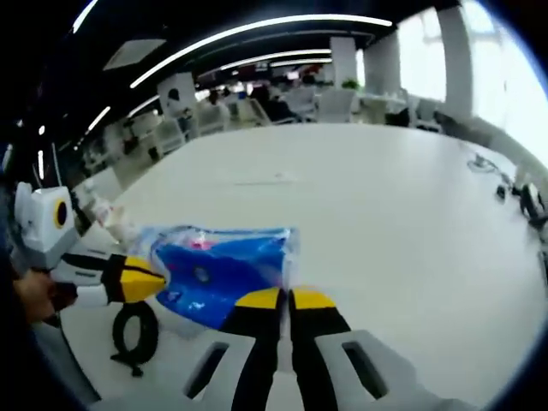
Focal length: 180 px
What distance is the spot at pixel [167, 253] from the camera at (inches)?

5.7

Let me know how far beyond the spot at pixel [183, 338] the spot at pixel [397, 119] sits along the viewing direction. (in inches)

60.6

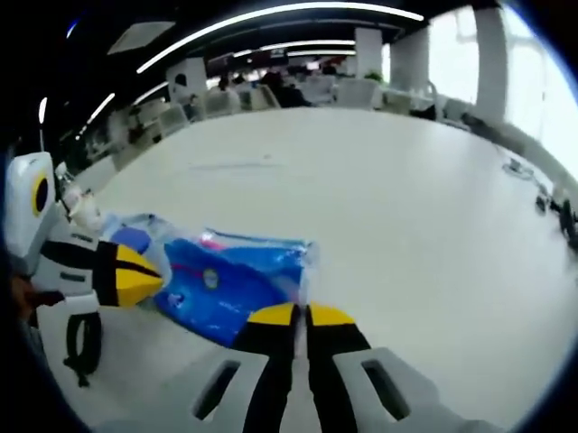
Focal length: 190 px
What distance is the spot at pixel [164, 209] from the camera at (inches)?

10.1

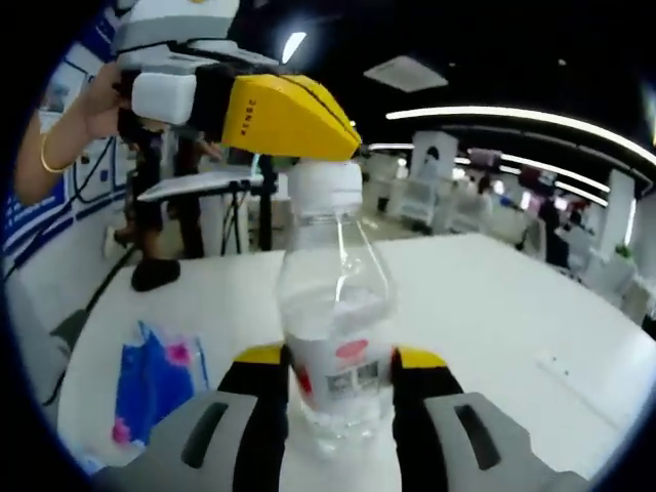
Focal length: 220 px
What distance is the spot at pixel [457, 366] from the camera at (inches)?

7.5

